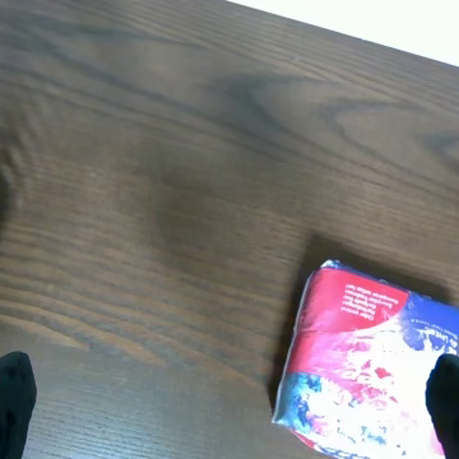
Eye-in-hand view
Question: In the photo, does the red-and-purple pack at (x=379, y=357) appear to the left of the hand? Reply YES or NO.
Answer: NO

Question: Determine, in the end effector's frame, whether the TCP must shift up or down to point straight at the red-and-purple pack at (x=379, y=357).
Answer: You'd move down.

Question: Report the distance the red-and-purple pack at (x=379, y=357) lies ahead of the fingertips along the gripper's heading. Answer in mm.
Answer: 140 mm or so.

